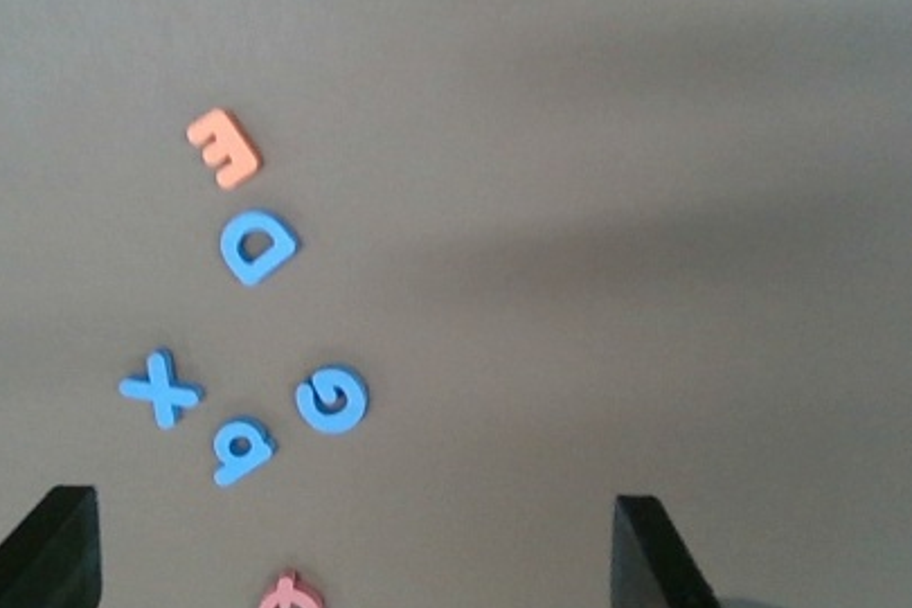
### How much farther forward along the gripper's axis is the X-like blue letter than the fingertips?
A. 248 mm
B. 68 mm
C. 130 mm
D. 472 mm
A.

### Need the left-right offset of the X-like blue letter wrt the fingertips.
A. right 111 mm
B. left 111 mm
B.

